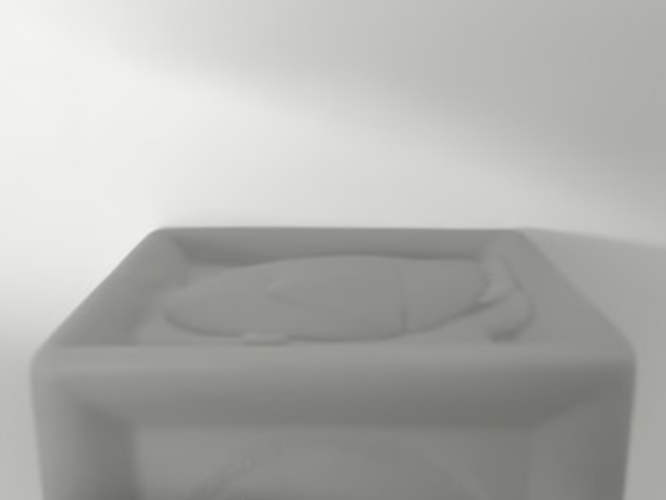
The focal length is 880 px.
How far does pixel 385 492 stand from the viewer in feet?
0.268

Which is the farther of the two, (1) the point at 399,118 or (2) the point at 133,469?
(1) the point at 399,118

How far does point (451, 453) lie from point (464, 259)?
47 millimetres

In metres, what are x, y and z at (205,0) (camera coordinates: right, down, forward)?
(-0.017, -0.033, 0.121)

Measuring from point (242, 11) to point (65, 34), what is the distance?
0.079ft

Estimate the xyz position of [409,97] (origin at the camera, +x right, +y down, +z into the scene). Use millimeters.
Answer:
(11, -21, 123)

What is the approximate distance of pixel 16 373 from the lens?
133mm

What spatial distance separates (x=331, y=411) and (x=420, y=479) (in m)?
0.011

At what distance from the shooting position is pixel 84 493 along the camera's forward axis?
80 millimetres

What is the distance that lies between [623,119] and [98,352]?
0.080m

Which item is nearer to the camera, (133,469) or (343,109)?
(133,469)

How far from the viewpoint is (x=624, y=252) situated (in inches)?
5.03

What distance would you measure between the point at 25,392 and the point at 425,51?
0.254 feet

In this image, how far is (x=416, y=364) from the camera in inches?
3.08

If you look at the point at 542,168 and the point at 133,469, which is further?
the point at 542,168

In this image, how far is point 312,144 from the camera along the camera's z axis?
125mm

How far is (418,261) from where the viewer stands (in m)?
0.118

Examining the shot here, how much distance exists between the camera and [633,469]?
13.5 centimetres

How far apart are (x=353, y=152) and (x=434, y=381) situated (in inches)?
2.11

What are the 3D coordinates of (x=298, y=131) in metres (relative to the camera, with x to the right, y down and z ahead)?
(-0.005, -0.016, 0.125)

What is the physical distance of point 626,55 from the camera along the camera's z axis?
0.400 feet
